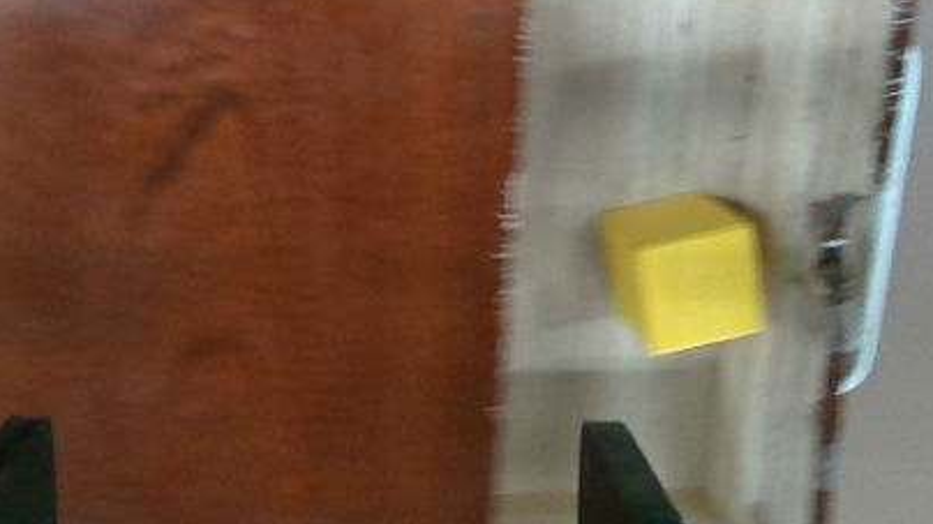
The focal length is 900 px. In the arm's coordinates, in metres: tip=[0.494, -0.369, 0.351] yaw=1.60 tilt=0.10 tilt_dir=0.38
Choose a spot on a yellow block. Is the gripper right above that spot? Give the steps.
Yellow block: pixel (680, 252)
Going straight down, the gripper lands at: (327, 233)
Gap right in the image: about 0.142 m
Gap up in the image: about -0.027 m
Image right, in the arm's axes = (cos(yaw), sin(yaw)) = (cos(1.60), sin(1.60)) = (-0.029, 1.000)
Image up, in the arm's axes = (-sin(yaw), cos(yaw)) = (-1.000, -0.029)
Move = gap right * image right + gap up * image up = 0.142 * (-0.029, 1.000) + (-0.027) * (-1.000, -0.029) = (0.023, 0.143) m
New position = tip + move = (0.494, -0.369) + (0.023, 0.143) = (0.517, -0.226) m
Distance to move = sqrt(0.023^2 + 0.143^2) = 0.145 m
Lined up (within 0.02 m)? 0.145 >= 0.02, so no
